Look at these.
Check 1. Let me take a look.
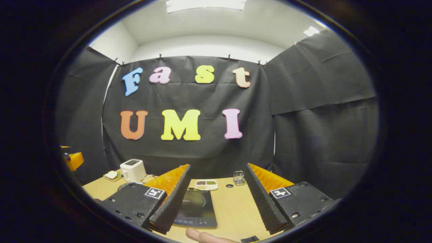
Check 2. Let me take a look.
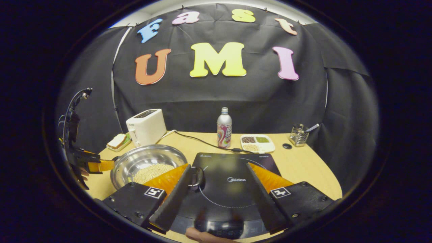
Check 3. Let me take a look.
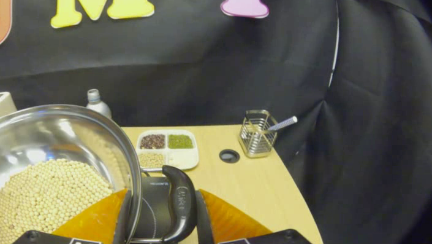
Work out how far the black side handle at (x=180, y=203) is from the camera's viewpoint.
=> 123 millimeters.
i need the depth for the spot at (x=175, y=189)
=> 134 millimeters.
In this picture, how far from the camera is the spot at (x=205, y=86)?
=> 678 millimeters.
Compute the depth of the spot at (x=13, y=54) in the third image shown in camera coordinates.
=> 382 millimeters.
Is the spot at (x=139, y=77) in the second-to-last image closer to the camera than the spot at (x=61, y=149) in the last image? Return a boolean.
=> False
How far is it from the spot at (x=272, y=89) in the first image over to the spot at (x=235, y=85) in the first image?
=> 430 millimeters.
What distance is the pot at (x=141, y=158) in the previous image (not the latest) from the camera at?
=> 334 millimeters.
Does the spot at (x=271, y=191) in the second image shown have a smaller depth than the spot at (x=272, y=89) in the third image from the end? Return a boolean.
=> True
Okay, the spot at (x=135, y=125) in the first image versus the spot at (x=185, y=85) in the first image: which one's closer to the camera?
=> The spot at (x=135, y=125) in the first image.
